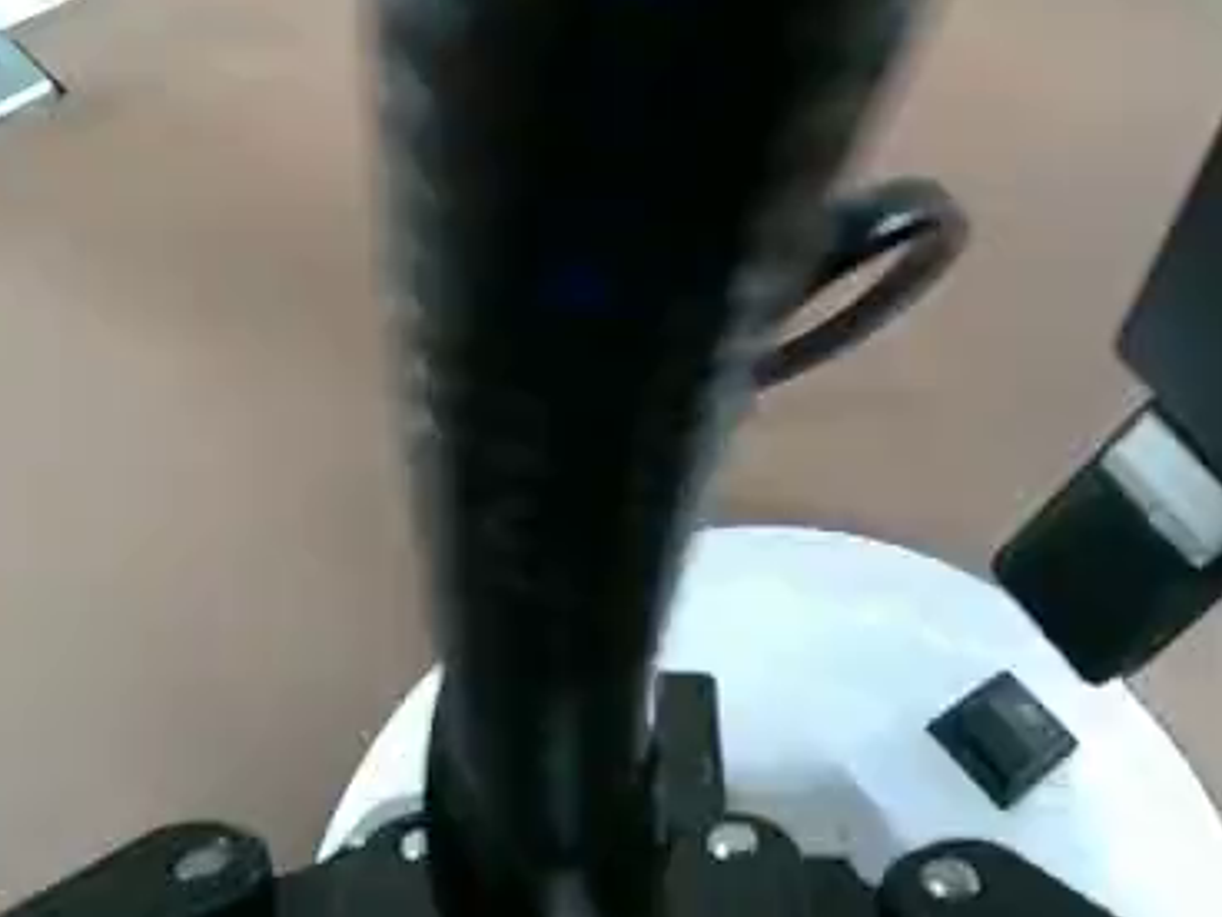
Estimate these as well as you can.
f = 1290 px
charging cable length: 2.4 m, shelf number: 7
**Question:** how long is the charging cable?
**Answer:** 2.4 m

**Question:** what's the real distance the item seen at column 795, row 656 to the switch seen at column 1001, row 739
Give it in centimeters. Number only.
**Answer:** 3

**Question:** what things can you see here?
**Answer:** a blurry black column, a black loop, a white base with a black switch, dark gripper parts and a brown surface

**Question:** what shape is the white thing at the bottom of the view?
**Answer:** round, like a disc

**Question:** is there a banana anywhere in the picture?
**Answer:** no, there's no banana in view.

